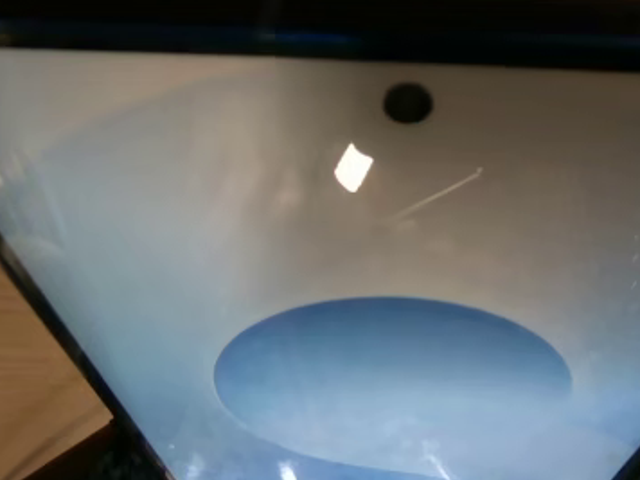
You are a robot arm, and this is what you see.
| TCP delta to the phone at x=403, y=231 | right: 0.2 centimeters / up: 4.9 centimeters / back: 2.1 centimeters |
